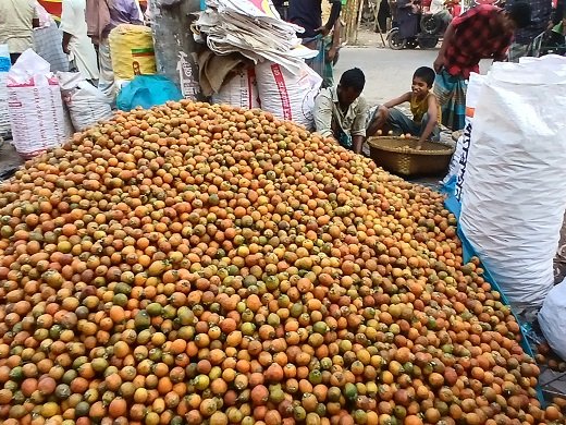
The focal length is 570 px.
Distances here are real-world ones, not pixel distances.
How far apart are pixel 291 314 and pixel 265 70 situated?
2.82m

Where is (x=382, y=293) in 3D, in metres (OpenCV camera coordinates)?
(0.40, 0.33, 2.32)

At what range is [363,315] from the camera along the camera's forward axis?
223cm

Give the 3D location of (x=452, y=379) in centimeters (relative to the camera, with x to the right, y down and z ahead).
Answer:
(61, 61, 211)

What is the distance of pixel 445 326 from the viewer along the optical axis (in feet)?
7.68

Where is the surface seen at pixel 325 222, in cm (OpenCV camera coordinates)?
(19, 5, 258)

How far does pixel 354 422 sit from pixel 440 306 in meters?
0.75

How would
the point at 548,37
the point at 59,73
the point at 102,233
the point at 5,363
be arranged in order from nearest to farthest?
the point at 5,363 → the point at 102,233 → the point at 59,73 → the point at 548,37

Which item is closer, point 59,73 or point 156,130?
point 156,130

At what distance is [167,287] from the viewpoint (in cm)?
206

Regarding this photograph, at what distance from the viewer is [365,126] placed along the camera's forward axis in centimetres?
514

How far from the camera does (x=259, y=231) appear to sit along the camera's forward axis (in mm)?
2422

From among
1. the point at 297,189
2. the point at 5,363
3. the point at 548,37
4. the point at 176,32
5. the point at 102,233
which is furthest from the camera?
the point at 548,37

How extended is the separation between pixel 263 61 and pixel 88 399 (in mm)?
3266

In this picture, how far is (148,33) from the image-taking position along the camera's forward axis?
4.99 m

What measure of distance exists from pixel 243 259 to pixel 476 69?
4.42 metres

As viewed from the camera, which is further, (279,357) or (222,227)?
(222,227)

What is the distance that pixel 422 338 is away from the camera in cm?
221

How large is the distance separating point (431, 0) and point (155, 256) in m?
14.2

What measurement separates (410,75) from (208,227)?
28.1 ft

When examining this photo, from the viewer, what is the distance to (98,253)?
85.9 inches

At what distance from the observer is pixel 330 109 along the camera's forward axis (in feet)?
15.4

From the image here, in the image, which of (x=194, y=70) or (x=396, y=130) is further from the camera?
(x=396, y=130)
